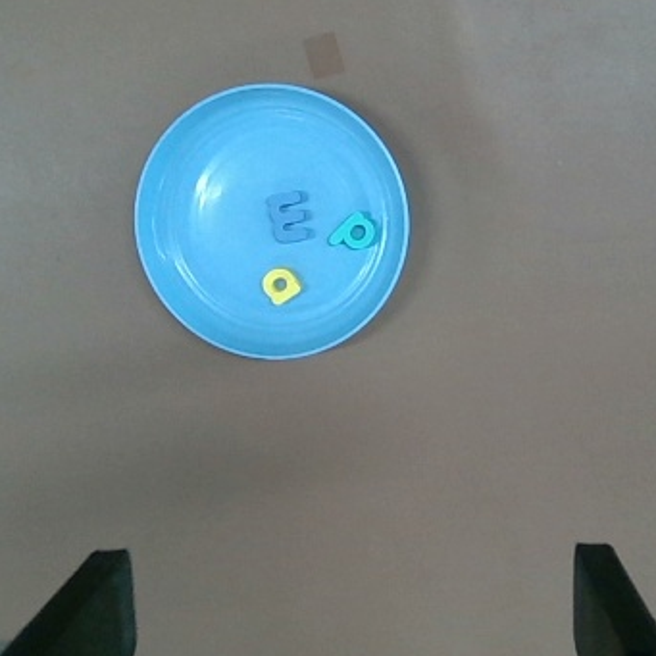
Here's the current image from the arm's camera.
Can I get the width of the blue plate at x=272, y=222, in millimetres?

197mm

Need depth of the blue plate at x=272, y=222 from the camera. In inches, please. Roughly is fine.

22in

